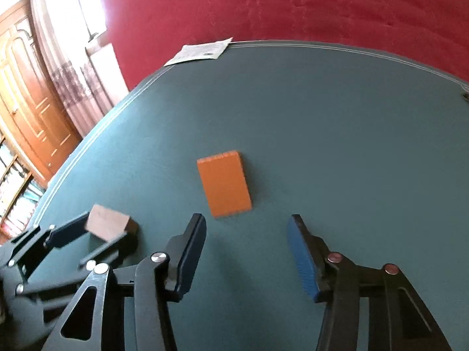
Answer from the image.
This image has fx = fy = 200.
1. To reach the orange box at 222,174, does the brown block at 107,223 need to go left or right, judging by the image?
Right
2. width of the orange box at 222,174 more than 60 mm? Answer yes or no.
No
